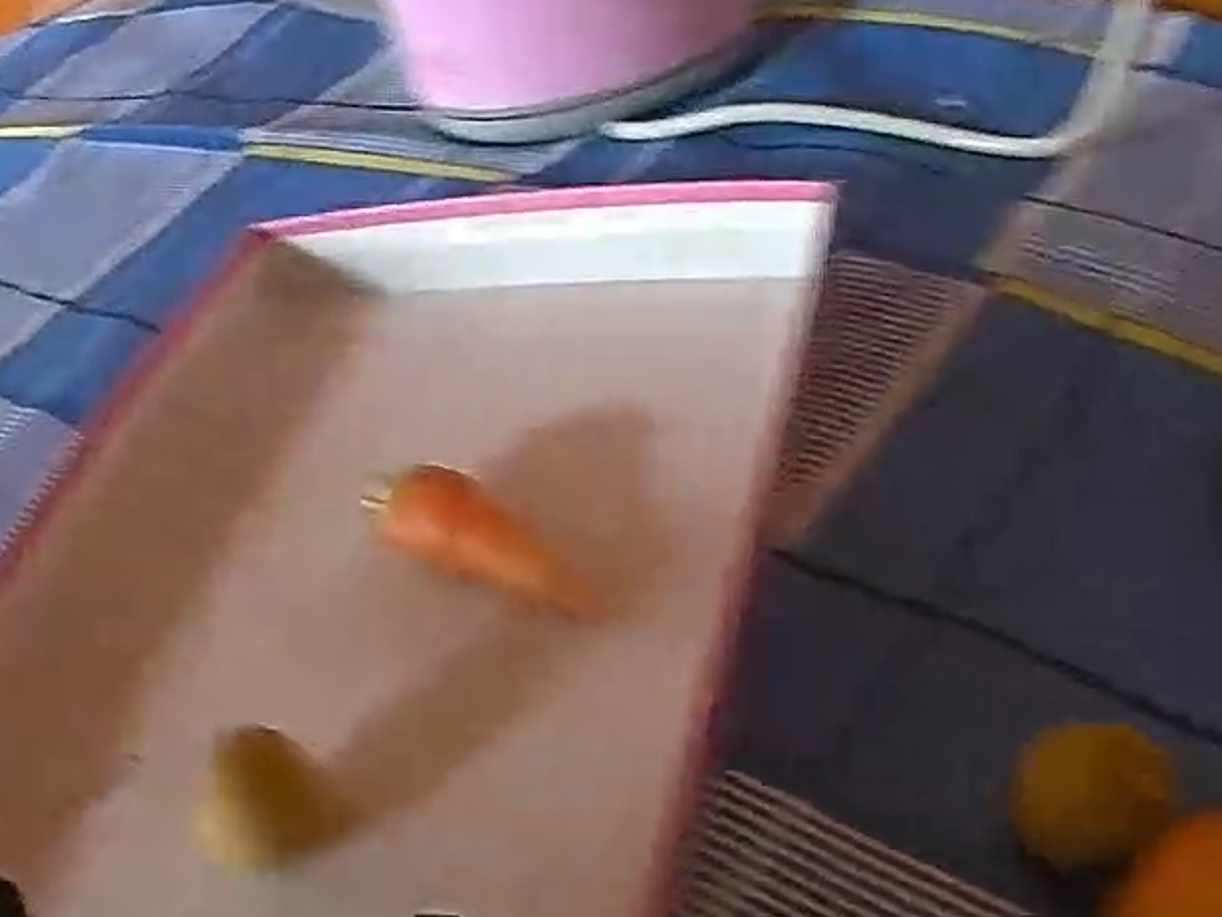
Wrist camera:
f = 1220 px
Pick the nearer of the dull green-brown fruit at column 270, row 802 and the tray.
a: the dull green-brown fruit
b: the tray
a
Along the viewing direction, how far away is the small round yellow-brown fruit at column 1086, row 792?
a: 136 millimeters
b: 196 millimeters
c: 284 millimeters
d: 409 millimeters
b
check: width of the small round yellow-brown fruit at column 1086, row 792 < 12 millimeters?
a: No
b: Yes
a
